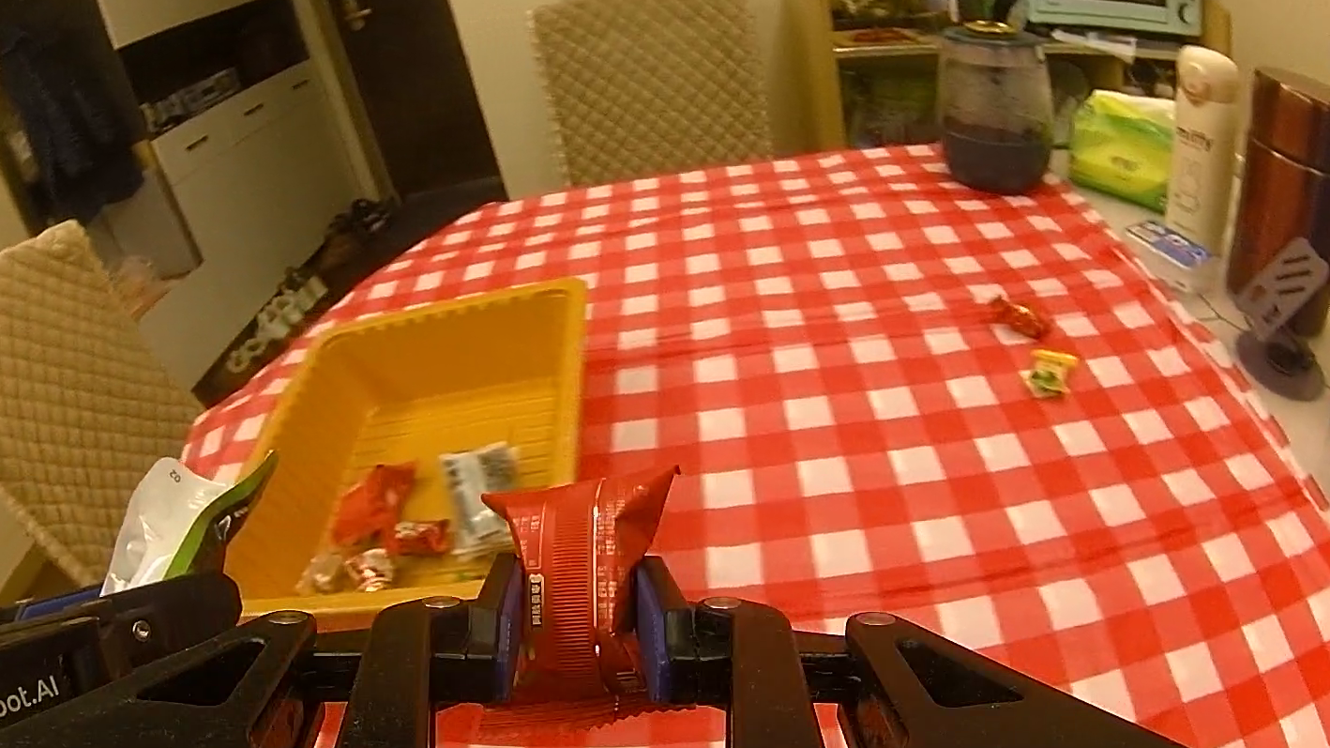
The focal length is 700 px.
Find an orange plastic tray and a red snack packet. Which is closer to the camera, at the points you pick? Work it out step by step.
Orange plastic tray: pixel (436, 379), depth ≈ 52.1 cm
Red snack packet: pixel (369, 511), depth ≈ 40.9 cm
Comparison: 40.9 < 52.1
Closer to the camera: red snack packet
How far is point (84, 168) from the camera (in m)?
1.75
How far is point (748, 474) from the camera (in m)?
0.39
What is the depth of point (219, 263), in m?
2.28
